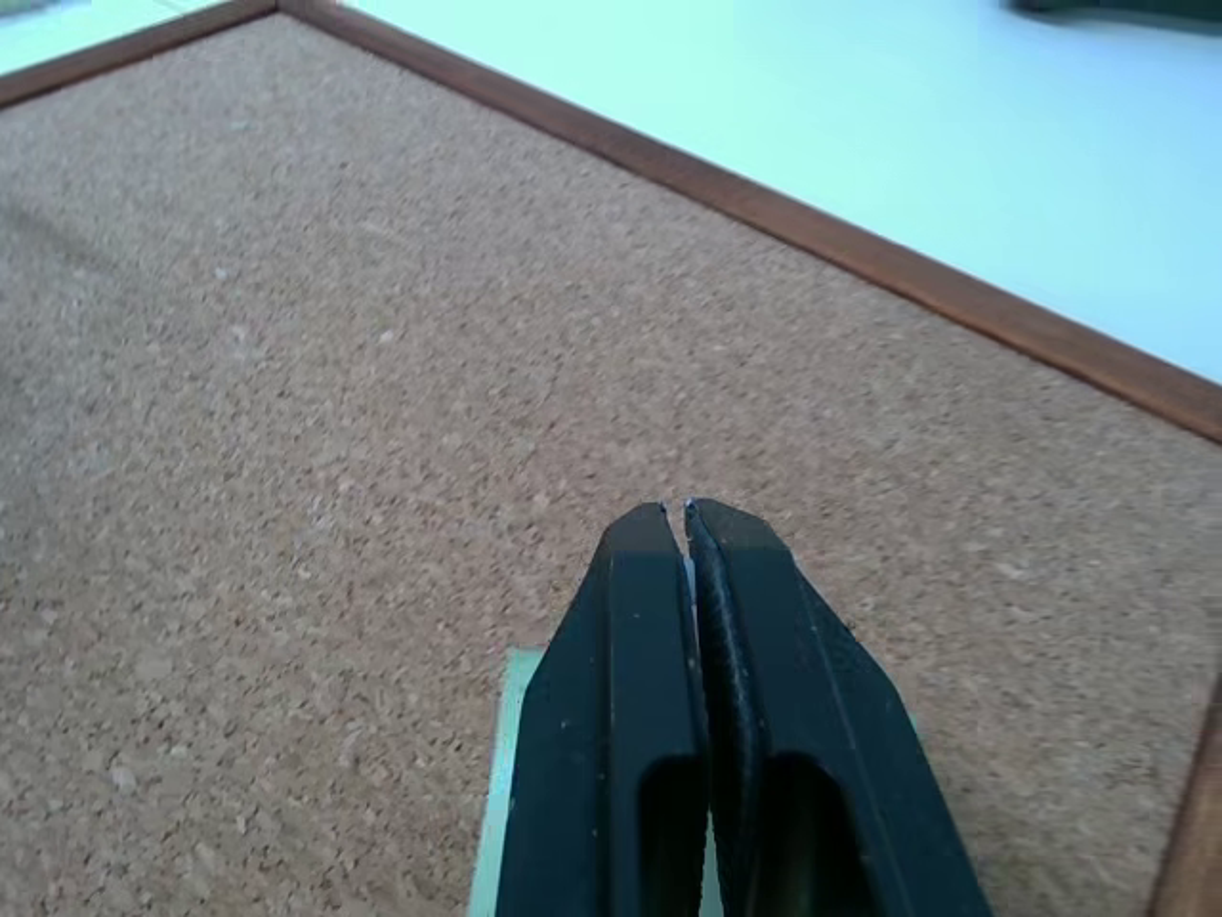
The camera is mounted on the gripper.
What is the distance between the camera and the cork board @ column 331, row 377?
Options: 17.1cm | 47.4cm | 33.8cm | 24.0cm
17.1cm
